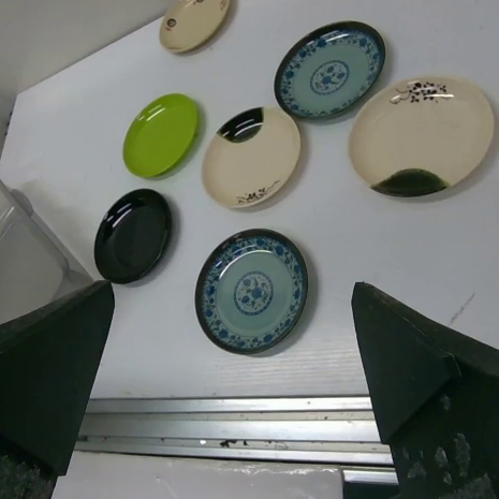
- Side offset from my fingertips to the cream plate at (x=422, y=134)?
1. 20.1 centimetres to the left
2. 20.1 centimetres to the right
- 2
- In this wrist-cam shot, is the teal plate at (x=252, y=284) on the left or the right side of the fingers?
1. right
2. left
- 1
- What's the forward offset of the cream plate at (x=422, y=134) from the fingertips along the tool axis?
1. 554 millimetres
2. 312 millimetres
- 2
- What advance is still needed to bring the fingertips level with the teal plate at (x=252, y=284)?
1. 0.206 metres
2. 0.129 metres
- 1
